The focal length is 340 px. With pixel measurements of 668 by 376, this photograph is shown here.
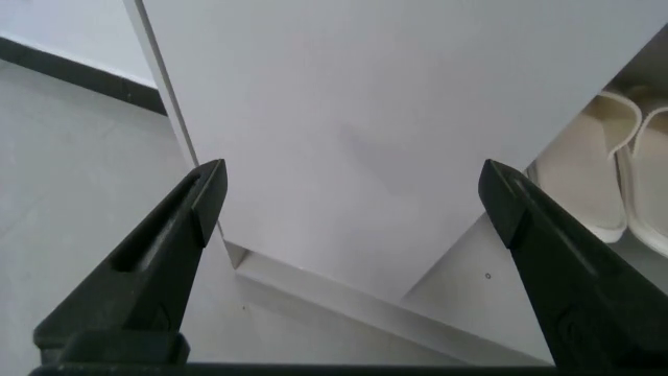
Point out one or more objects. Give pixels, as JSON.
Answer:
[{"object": "cream slippers", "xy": [604, 179]}]

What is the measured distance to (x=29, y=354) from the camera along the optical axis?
1.442 feet

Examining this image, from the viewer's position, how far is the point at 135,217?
567 millimetres

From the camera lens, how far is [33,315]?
1.529 ft

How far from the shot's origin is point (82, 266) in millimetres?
512
